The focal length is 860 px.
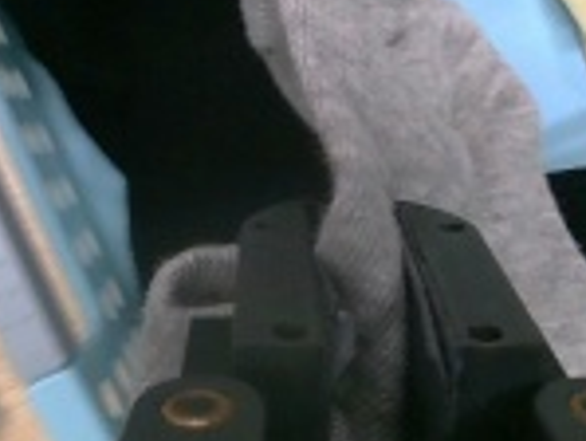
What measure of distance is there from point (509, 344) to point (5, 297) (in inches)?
4.57

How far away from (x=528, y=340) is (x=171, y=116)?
16.8cm

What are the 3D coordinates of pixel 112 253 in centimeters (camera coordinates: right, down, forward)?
(-5.1, 0.9, 23.8)

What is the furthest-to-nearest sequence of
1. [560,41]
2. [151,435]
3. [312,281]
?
[560,41]
[312,281]
[151,435]

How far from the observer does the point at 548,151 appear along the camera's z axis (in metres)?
0.265

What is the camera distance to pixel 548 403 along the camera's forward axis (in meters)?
0.073

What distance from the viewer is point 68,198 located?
0.718 feet

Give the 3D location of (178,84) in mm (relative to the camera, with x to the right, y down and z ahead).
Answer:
(-31, -37, 231)

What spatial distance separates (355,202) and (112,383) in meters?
0.107

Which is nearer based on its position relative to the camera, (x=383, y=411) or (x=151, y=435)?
(x=151, y=435)

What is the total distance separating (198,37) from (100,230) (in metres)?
0.059

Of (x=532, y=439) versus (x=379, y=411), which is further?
(x=379, y=411)

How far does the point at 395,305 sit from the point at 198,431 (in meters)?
0.034

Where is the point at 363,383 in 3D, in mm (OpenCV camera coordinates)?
(8, 18, 95)

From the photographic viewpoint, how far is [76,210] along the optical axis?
0.220 meters

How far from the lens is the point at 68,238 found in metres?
0.204

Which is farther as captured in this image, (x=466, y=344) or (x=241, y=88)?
(x=241, y=88)

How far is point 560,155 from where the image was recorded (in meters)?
0.264

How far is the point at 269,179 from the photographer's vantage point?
0.241m

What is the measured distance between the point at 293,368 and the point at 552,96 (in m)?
0.205

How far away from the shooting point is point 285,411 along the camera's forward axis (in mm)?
79

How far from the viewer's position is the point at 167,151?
9.22 inches

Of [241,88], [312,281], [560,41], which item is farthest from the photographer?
[560,41]
